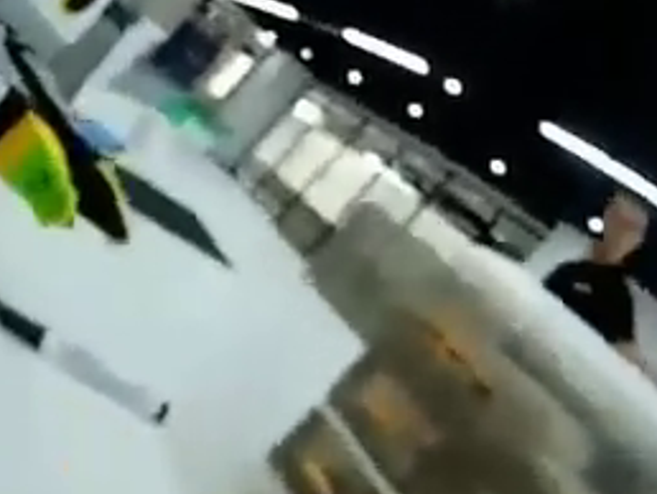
Query: Let me know the depth of pixel 467,189.
Result: Looks like 619.6 centimeters.
Query: For this image, determine the depth of pixel 85,263.
Result: Estimated at 46.3 centimeters.
Query: Find the distance between pixel 169,429 and the camera.
Result: Depth: 34.6 centimeters.
Query: Along the viewing direction, how far away is pixel 108,467?
Result: The camera is 26.4 centimeters from pixel 108,467.
